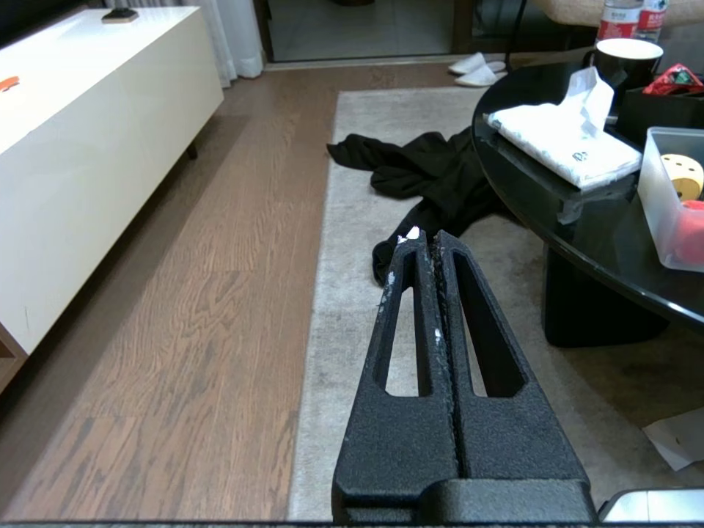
What is the depth value of the surface at x=665, y=354? Round it. ~32 inches.
whether the surface at x=45, y=318 is farther from the viewer than the surface at x=523, y=54
Reply YES or NO. NO.
camera to the surface at x=406, y=70 distance pls
Round it. ~83 inches.
What depth would a depth sensor at the camera report for the surface at x=135, y=201? Round it. ~43 inches.
